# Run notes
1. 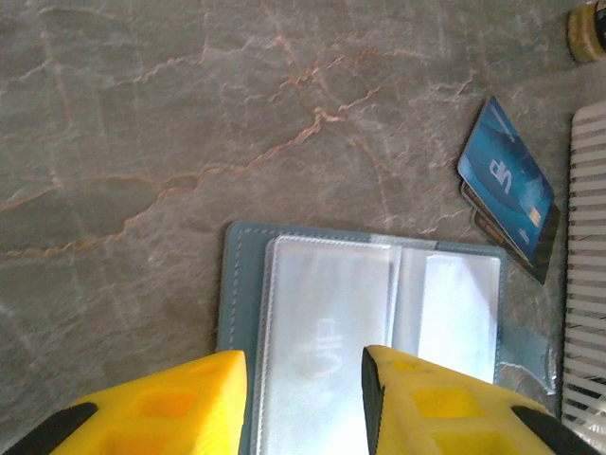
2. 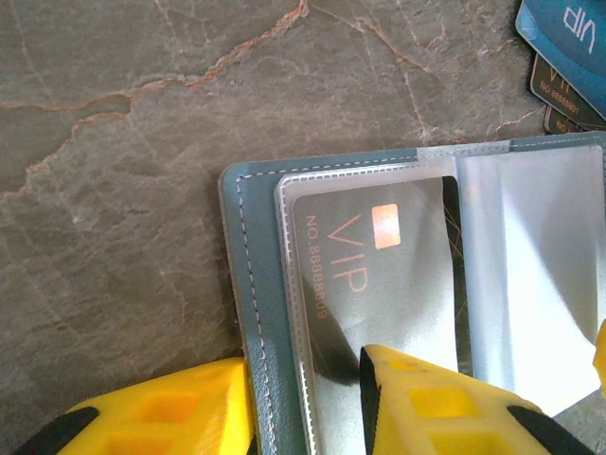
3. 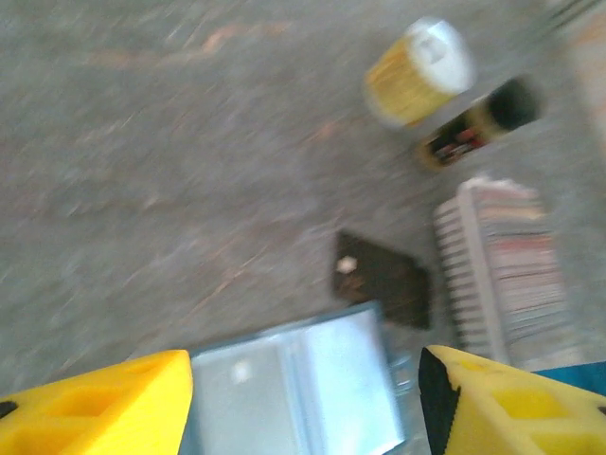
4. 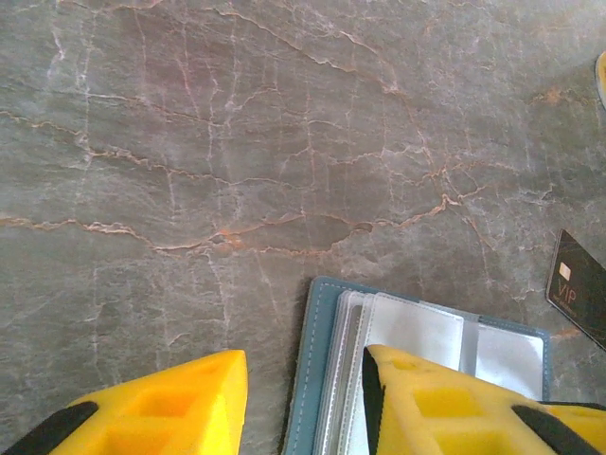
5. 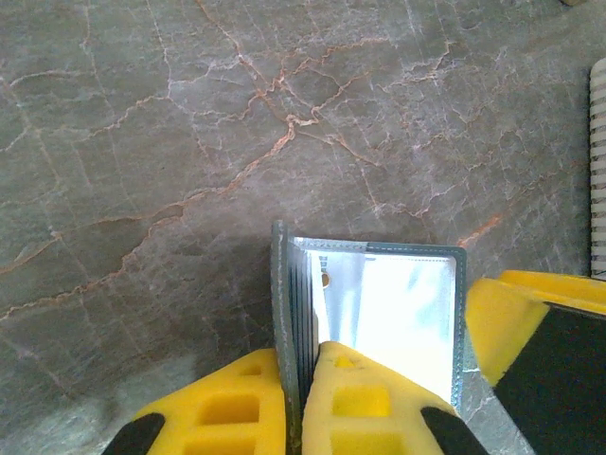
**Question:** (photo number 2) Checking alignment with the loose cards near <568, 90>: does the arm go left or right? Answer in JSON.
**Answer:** {"answer": "right"}

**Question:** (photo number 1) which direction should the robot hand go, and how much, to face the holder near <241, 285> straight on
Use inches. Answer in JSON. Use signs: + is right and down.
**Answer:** {"right_in": -0.8, "down_in": -0.1}

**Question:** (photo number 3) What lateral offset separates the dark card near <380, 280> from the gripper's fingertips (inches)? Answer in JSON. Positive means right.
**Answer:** {"right_in": 2.5}

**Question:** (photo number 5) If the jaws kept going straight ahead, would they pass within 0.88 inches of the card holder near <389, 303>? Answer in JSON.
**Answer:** {"answer": false}

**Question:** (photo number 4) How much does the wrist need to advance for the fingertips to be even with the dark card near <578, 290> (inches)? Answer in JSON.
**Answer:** {"answer_in": 5.4}

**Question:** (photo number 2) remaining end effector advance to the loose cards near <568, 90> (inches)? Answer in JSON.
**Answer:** {"answer_in": 3.3}

